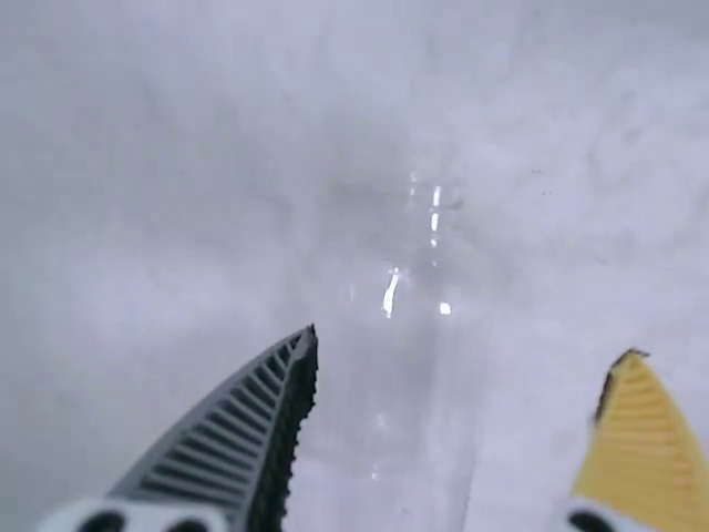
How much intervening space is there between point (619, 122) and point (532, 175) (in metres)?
0.026

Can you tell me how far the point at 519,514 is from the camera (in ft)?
0.600

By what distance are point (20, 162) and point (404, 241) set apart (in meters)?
0.109

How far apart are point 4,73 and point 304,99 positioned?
0.078 meters

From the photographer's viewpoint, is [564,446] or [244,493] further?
[564,446]

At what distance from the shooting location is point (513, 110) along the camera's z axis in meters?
0.132

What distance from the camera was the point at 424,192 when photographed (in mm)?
140

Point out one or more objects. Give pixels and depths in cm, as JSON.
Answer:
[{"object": "bottle", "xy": [403, 355], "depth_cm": 15.9}]

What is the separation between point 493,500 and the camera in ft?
0.591

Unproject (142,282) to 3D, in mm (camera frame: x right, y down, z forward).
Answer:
(-64, 4, 151)

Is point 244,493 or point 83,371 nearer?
point 244,493

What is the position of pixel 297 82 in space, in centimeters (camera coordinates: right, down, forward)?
(-1.5, -4.8, 13.0)

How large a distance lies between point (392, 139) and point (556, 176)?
0.152 ft

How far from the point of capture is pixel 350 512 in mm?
183

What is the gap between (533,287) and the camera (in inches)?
5.90

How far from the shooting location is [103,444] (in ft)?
0.565

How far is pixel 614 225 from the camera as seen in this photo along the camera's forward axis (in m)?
0.143
